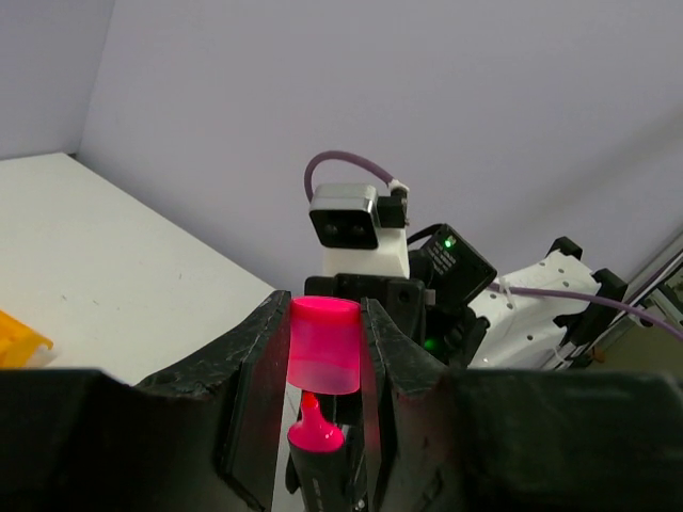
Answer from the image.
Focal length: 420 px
(1) Camera distance of the surface at (358, 317)? (in cm) Digits only.
Solution: 12.9
(2) The surface at (539, 113) from the surface at (459, 268), distance? (in cm) Digits only.
Solution: 43.2
(3) hey which is further back, the surface at (259, 176) or the surface at (352, 17)
Solution: surface at (259, 176)
(4) What depth would a depth sensor at the camera report for the surface at (363, 88)? (in cm) Digits only.
Solution: 67.9
(5) I wonder if the surface at (539, 113) is further away from the camera than the surface at (459, 268). Answer yes or no.
Solution: yes
(6) Work out how far the surface at (68, 270) is from the camera's viewpoint. (in cm) Digits only.
Solution: 58.4
